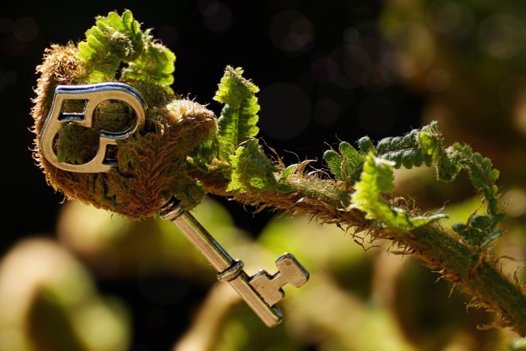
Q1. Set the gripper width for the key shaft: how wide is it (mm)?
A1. 4

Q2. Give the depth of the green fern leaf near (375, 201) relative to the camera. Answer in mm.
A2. 181

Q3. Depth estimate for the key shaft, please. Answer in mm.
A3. 203

